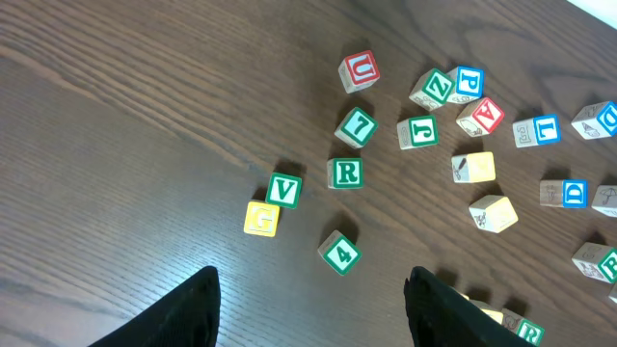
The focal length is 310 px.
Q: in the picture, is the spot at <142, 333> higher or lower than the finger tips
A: lower
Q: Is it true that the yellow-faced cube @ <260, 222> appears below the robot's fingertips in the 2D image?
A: no
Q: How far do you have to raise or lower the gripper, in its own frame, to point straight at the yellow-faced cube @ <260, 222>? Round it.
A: down 10 cm
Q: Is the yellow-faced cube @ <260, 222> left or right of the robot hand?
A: left
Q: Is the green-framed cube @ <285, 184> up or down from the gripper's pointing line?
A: down
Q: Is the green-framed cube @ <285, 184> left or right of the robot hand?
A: left
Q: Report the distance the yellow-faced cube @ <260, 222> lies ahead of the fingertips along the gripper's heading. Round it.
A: 18 cm
